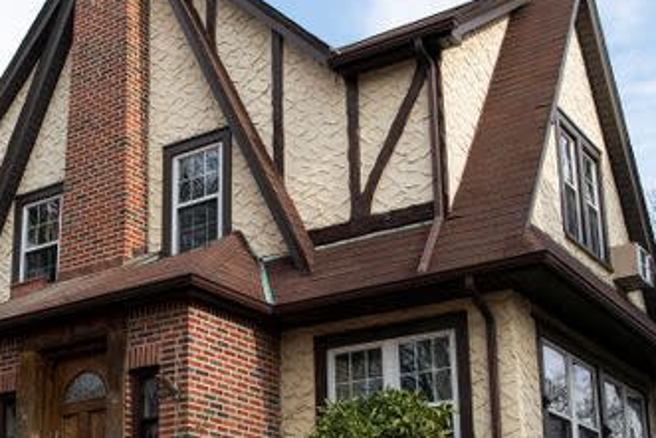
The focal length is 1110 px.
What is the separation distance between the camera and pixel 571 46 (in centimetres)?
1573

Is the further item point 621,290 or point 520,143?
point 621,290

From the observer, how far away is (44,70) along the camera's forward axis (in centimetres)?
1567

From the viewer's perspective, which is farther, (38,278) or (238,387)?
(38,278)

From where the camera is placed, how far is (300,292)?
1206 centimetres

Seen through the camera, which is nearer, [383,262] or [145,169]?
[383,262]

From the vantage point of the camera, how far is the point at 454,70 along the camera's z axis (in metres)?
13.2

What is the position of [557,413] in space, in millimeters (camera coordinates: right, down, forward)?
(2479, 2102, 12016)

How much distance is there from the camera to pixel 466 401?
11.2 meters

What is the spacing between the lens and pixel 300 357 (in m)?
12.3

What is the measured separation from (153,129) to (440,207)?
4.40 metres

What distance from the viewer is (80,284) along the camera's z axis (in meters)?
13.1

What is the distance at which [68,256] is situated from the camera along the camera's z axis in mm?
14144

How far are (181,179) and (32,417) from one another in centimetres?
376

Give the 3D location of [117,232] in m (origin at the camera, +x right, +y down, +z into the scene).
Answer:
(-2.63, 0.17, 13.76)

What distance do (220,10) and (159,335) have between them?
525 cm

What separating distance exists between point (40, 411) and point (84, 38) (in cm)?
555

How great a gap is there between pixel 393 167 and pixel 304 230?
1.26 meters

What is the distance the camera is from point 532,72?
1403cm

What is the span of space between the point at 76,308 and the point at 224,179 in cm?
286

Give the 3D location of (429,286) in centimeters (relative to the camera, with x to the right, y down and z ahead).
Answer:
(101, 68, 1123)
